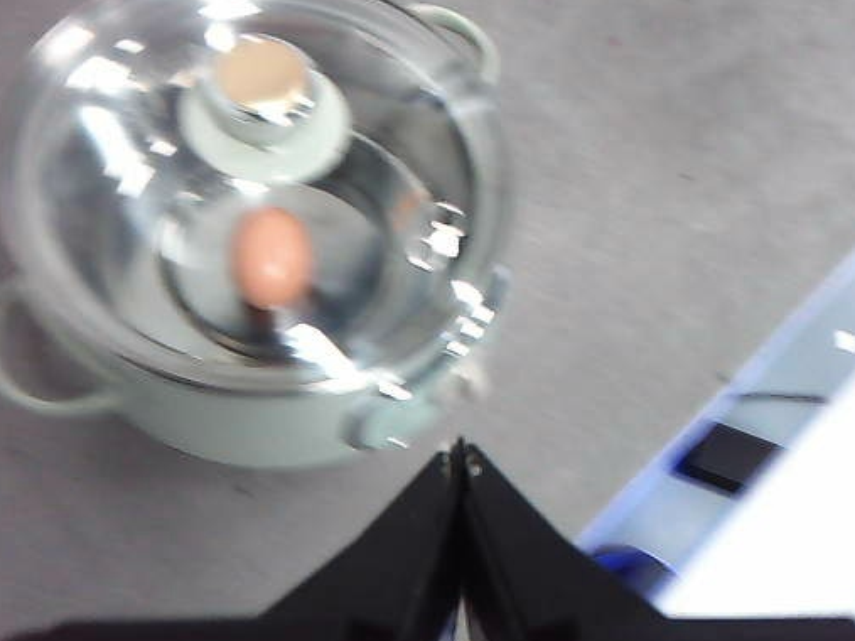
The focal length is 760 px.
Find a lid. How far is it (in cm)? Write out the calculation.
Location: (253, 137)
Edge pixels: (0, 142), (505, 213)
Size in pixels = √((505 − 0)² + (213 − 142)²) = 510 px
True size ≈ 23.7 cm
Distance = focal length × true size / size in pixels = 760 × 23.7 / 510 = 35.3 cm
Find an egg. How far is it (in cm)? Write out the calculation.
Location: (272, 247)
Edge pixels: (272, 208), (272, 307)
Size in pixels = 307 − 208 = 99 px
True size ≈ 5.6 cm
Distance = focal length × true size / size in pixels = 760 × 5.6 / 99 = 43.0 cm
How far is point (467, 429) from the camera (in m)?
0.482
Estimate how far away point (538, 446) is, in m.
0.485
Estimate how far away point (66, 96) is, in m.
0.371
